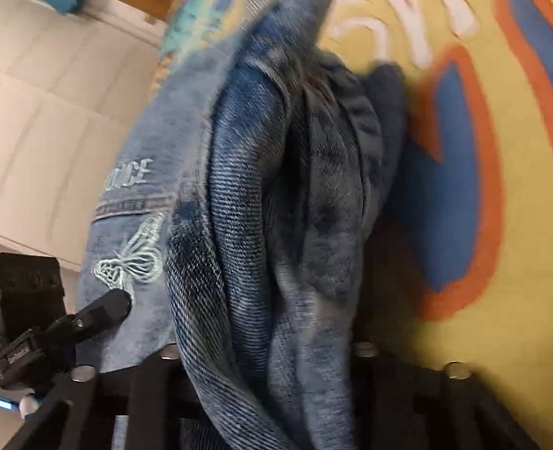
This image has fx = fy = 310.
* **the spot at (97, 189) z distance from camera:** 47.5 in.
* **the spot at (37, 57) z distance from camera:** 41.7 in.
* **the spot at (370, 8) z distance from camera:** 6.7 in.
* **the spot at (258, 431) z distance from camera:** 2.6 in.
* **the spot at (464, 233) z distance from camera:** 3.7 in.
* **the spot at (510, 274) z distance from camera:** 3.0 in.
